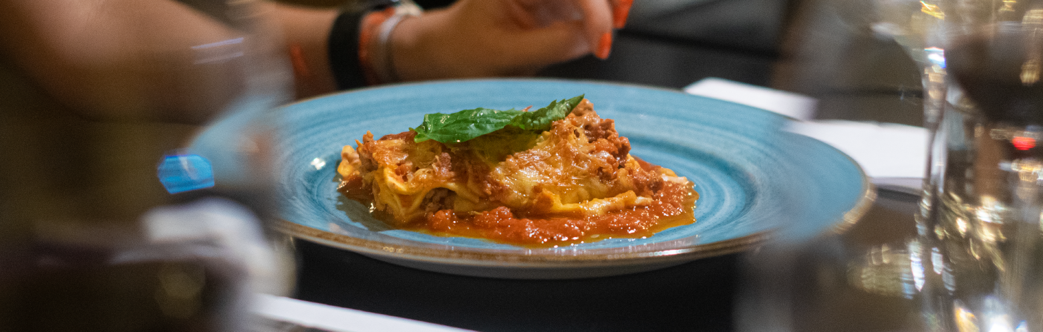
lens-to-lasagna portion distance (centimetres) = 31
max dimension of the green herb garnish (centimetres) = 7
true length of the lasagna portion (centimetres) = 14
